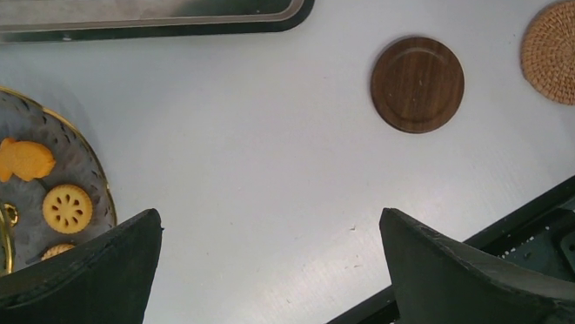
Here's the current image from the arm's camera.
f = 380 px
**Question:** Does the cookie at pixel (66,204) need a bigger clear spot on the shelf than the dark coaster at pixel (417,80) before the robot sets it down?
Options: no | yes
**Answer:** no

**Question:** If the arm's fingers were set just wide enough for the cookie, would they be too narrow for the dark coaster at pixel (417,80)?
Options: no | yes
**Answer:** yes

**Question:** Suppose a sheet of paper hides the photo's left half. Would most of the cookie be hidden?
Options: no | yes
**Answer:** yes

